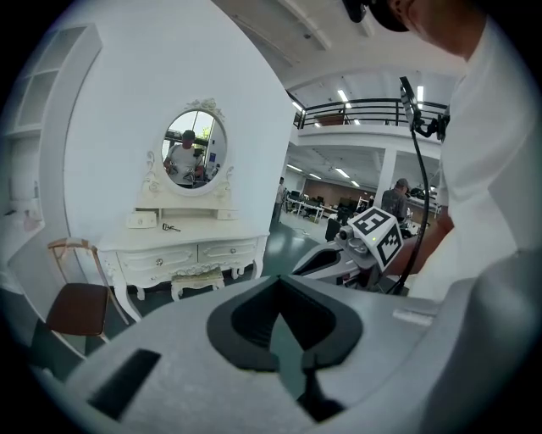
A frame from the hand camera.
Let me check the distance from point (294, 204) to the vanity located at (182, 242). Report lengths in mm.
5813

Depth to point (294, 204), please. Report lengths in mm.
6151

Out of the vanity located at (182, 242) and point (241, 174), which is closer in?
vanity located at (182, 242)

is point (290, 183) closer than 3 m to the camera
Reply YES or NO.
NO

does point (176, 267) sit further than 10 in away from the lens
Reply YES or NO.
YES

